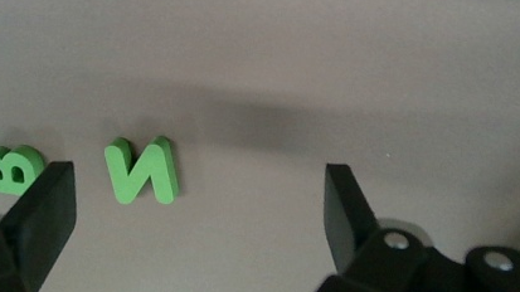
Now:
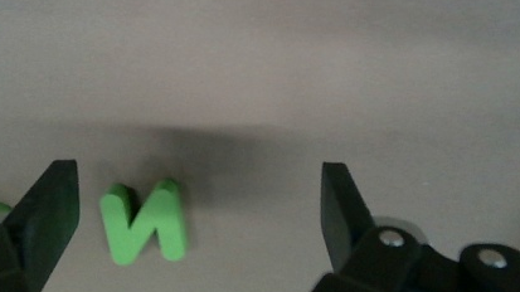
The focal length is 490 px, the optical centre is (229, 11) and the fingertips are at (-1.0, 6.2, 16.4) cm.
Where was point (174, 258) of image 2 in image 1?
[165, 202]
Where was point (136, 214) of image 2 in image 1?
[134, 163]
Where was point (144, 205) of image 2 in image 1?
[140, 157]
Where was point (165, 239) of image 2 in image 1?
[158, 186]
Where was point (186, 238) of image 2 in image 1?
[176, 186]
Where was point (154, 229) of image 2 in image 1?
[149, 177]
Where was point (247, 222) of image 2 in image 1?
[229, 175]
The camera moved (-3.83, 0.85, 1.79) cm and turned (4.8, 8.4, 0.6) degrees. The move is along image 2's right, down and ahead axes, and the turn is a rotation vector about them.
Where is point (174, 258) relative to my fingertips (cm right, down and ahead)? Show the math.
In image 1: (165, 202)
Lens distortion: small
Corrected for the turn = (165, 202) rotated by (-4.8, -8.4, -0.6) degrees = (88, 259)
Disparity in x = 88 - 174 = -86 px
Pixels from centre = 88 - 229 = -141 px
Depth = (focal length * move right - pixels from centre * move ahead) / disparity = (490 * (-3.83) - (-141) * 1.79) / (-86) = (-1876.7 - (-252.39)) / (-86) = -1624.31 / (-86) = 18.9 cm
Right of the camera = (x - centre x) * depth / focal length = (174 - 229) * 18.9 / 490 = -2.1 cm
Down from the camera = (y - centre y) * depth / focal length = (258 - 11) * 18.9 / 490 = 9.5 cm
From the fingertips = (right, down, depth) - fingertips = (-2.1, 9.5, 18.9) - (-1.0, 6.2, 16.4) = (-1.1, 3.3, 2.5) cm
Between the fingers? no
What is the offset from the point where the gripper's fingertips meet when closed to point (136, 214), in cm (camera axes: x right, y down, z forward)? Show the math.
In image 1: (134, 163)
Lens distortion: small
Corrected for the turn = (134, 163) rotated by (-4.8, -8.4, -0.6) degrees = (54, 218)
Disparity in x = 54 - 136 = -82 px
Pixels from centre = 54 - 229 = -175 px
Depth = (focal length * move right - pixels from centre * move ahead) / disparity = (490 * (-3.83) - (-175) * 1.79) / (-82) = (-1876.7 - (-313.25)) / (-82) = -1563.45 / (-82) = 19.1 cm
Right of the camera = (x - centre x) * depth / focal length = (136 - 229) * 19.1 / 490 = -3.6 cm
Down from the camera = (y - centre y) * depth / focal length = (214 - 11) * 19.1 / 490 = 7.9 cm
From the fingertips = (right, down, depth) - fingertips = (-3.6, 7.9, 19.1) - (-1.0, 6.2, 16.4) = (-2.6, 1.7, 2.7) cm
Between the fingers? no
